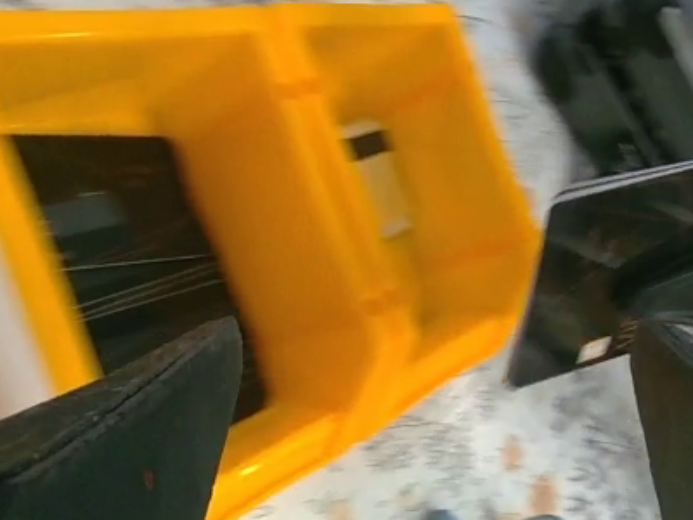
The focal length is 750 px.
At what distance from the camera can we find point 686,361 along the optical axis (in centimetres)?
11.3

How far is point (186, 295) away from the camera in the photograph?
316 mm

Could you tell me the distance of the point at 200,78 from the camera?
302 millimetres

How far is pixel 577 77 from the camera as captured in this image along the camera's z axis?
52.3 cm

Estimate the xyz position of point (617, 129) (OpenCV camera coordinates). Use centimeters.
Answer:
(20.2, -9.7, 53.1)

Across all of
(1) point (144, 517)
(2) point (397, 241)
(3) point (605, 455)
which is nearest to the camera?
(1) point (144, 517)

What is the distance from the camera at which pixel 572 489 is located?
1.516ft

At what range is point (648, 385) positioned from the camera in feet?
0.438

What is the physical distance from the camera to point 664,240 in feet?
0.630

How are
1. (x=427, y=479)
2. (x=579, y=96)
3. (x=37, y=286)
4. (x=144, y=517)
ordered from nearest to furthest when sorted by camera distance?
(x=144, y=517)
(x=37, y=286)
(x=427, y=479)
(x=579, y=96)

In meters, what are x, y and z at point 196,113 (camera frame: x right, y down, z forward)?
(-0.060, -0.060, 0.316)

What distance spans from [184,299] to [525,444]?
23.8 centimetres

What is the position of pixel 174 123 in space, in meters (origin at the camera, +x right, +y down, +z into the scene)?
(-0.071, -0.058, 0.327)

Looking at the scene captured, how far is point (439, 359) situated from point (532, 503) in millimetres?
144

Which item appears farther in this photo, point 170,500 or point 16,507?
point 170,500

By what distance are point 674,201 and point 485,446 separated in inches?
10.61

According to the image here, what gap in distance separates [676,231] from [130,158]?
0.716 feet

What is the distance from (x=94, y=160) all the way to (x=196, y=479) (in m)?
0.209

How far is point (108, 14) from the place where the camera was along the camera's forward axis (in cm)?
24.4

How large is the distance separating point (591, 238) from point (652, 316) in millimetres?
39

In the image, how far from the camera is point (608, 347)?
0.221 meters

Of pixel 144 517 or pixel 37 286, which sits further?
pixel 37 286

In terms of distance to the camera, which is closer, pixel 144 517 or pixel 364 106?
pixel 144 517
